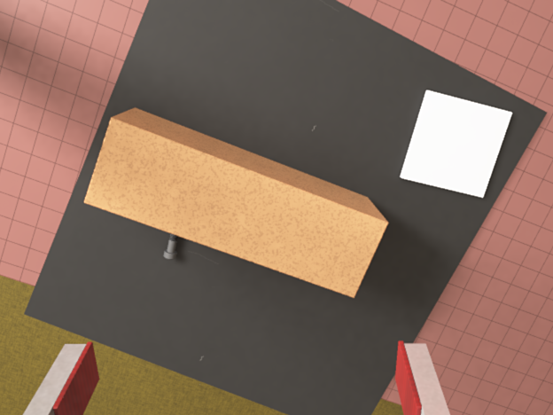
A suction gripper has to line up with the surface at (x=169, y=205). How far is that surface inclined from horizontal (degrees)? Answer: Roughly 0 degrees
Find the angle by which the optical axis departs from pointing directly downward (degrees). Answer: Roughly 15 degrees
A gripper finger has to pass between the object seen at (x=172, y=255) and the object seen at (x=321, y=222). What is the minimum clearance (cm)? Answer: Roughly 1.8 centimeters
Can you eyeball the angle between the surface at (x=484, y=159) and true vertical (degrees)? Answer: Roughly 90 degrees
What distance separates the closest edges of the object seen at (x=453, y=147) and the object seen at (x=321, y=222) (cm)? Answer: Roughly 3.9 centimeters
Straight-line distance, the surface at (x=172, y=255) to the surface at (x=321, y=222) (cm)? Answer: Roughly 17.0 centimeters
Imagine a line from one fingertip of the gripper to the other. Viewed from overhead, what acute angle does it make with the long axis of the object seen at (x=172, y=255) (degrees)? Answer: Roughly 76 degrees
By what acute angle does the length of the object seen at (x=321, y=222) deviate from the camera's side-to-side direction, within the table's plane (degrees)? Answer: Roughly 22 degrees
